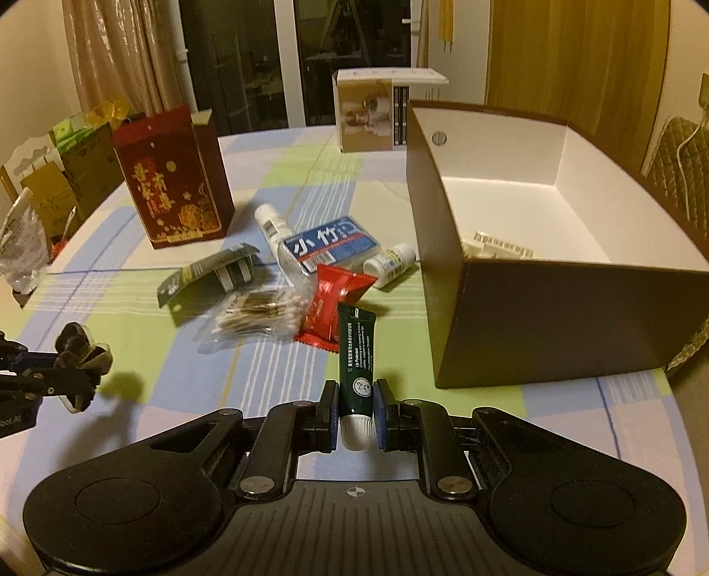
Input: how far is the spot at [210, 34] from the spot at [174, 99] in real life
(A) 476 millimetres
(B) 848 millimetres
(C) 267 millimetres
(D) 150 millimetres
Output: A
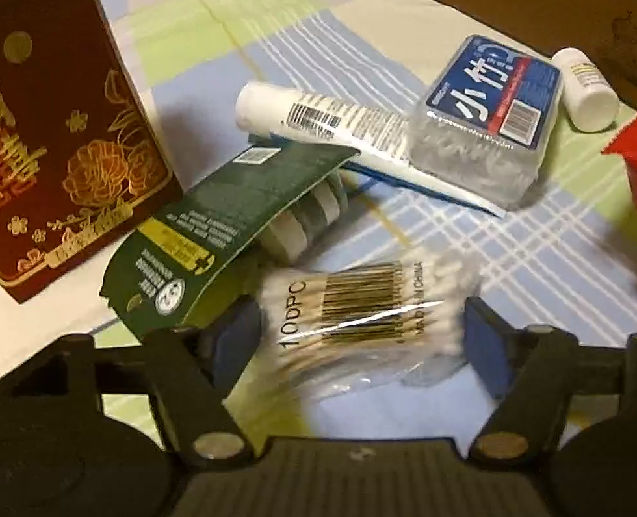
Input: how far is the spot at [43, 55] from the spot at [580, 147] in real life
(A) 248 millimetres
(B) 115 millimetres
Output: A
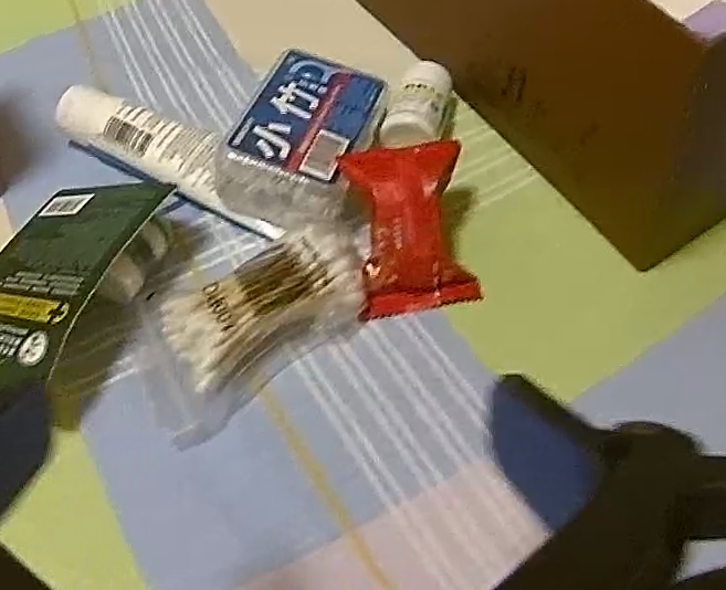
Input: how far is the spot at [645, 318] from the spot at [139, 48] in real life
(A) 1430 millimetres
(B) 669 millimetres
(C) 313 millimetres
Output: C
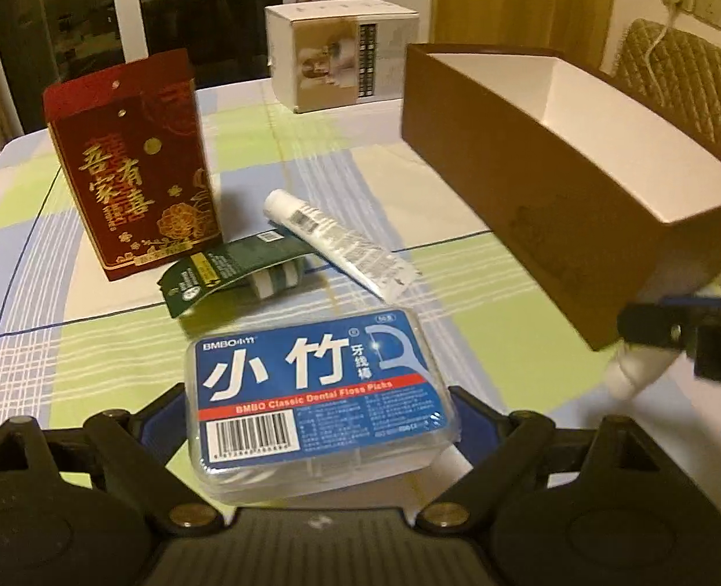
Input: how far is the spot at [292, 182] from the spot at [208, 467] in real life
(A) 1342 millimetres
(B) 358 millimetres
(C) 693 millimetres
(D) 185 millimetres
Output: B
